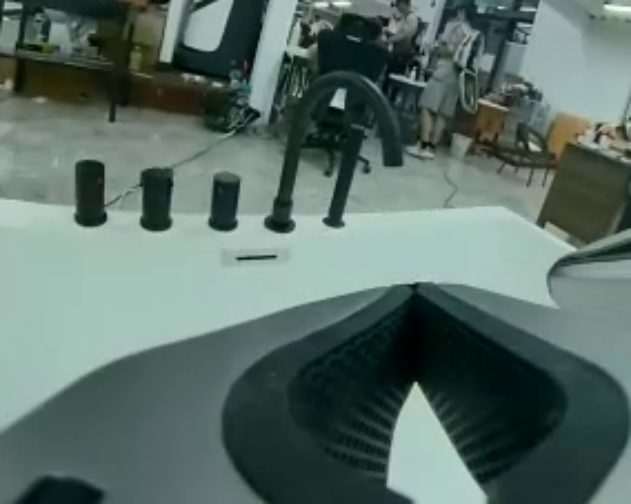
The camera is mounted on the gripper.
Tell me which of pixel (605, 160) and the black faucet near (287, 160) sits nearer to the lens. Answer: the black faucet near (287, 160)
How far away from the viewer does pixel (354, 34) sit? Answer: 1.81 metres
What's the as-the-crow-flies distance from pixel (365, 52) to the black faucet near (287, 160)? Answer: 1.72 metres
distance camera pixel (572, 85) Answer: 3.34 metres
